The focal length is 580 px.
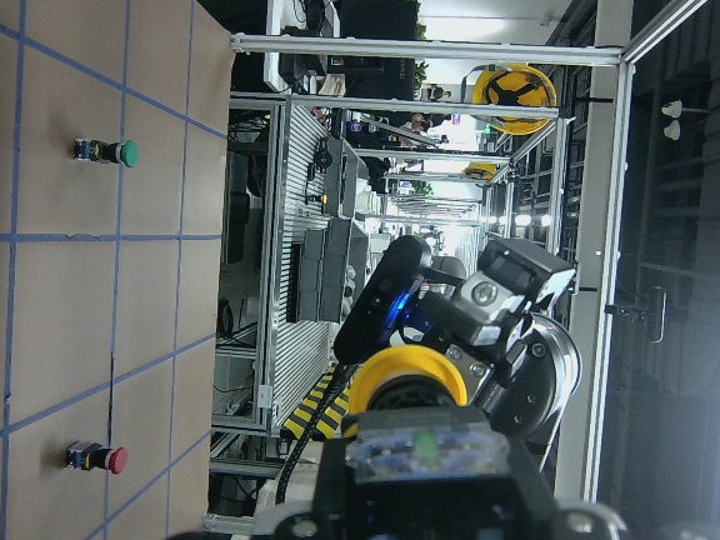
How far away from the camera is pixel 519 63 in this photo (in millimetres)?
1303

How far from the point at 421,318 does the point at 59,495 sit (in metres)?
0.79

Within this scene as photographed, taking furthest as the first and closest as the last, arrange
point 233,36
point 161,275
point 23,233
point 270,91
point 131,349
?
point 270,91, point 233,36, point 161,275, point 131,349, point 23,233

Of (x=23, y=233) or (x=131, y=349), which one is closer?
(x=23, y=233)

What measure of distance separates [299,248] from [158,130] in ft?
4.03

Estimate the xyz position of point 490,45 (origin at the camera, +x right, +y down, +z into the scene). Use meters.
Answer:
(0.296, -0.508, 1.299)

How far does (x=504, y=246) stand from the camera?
0.27 meters

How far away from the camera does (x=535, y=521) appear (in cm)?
11.6

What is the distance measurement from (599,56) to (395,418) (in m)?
1.30

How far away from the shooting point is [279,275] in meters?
2.07

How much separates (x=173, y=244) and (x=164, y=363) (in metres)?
0.24

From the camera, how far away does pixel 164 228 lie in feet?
3.67

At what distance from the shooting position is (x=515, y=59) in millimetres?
1285

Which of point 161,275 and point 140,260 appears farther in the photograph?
point 161,275

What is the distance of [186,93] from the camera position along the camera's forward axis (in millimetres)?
1173

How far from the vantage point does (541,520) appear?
0.12 metres

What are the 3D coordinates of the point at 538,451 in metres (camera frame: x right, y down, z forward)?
(0.128, 0.130, 0.414)

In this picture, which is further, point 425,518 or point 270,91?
point 270,91

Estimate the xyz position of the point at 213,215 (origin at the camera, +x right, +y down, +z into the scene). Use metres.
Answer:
(-0.342, -0.127, 1.361)

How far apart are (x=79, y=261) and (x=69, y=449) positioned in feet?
0.91

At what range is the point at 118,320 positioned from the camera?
97.9 cm

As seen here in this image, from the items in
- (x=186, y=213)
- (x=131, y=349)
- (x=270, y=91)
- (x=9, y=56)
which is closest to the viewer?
(x=9, y=56)

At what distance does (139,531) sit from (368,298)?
99.8cm
